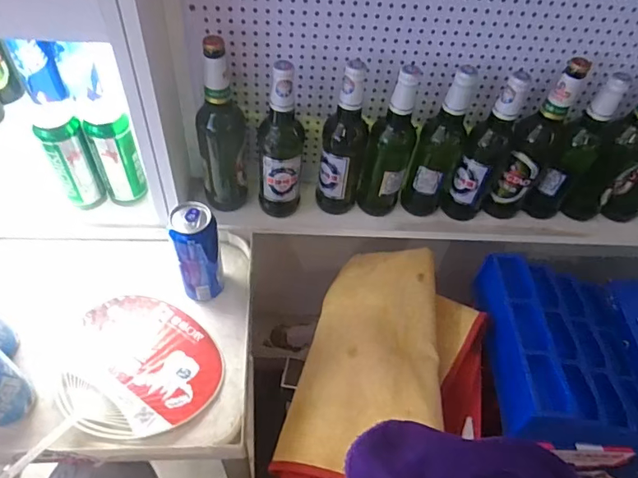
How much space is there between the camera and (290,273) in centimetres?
113.1

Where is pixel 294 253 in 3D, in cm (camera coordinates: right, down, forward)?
(-5.6, 3.3, 111.5)

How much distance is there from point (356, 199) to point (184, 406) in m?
0.425

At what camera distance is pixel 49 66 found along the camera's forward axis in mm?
873

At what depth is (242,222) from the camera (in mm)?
809

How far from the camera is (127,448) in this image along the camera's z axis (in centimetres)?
61.2

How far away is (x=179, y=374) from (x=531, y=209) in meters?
0.642

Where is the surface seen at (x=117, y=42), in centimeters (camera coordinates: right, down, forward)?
(-22.5, -22.1, 53.9)

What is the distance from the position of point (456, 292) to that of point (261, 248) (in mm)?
454

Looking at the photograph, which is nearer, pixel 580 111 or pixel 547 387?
pixel 547 387

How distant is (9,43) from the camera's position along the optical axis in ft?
2.710

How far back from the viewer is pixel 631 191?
32.77 inches

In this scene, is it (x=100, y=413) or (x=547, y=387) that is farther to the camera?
(x=547, y=387)

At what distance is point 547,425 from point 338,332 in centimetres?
32.5

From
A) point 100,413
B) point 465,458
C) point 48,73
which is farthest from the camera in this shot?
point 48,73

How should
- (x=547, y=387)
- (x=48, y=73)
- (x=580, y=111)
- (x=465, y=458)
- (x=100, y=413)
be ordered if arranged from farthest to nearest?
1. (x=48, y=73)
2. (x=580, y=111)
3. (x=547, y=387)
4. (x=100, y=413)
5. (x=465, y=458)

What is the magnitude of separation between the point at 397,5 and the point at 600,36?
0.966 feet

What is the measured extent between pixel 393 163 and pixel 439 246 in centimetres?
38.4

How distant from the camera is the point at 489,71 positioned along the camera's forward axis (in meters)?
0.716

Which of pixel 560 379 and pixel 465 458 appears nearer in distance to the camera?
pixel 465 458

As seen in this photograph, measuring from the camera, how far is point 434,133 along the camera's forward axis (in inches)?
28.74

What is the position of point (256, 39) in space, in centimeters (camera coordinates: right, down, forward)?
(-8.5, -27.3, 65.9)

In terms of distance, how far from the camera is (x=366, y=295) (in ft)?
2.610
